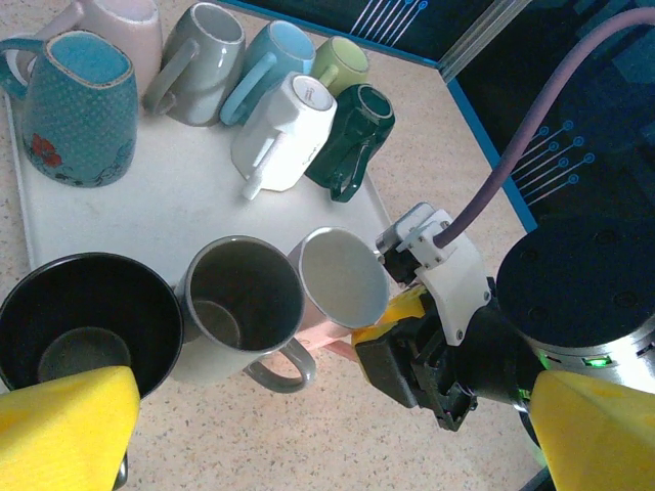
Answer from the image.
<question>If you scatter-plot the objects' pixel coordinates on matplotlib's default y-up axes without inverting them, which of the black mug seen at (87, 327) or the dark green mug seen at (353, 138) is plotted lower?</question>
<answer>the dark green mug</answer>
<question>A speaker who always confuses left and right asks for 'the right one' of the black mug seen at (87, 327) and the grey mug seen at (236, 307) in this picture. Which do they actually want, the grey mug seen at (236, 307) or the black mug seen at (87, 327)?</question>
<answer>the black mug</answer>
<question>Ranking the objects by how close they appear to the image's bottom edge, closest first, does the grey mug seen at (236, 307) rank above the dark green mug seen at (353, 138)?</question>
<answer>yes</answer>
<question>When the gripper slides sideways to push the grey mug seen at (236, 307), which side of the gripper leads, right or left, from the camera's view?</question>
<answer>left</answer>
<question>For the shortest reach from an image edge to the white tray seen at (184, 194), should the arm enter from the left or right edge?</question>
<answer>left</answer>
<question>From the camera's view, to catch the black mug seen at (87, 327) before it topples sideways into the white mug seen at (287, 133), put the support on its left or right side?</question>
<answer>right</answer>
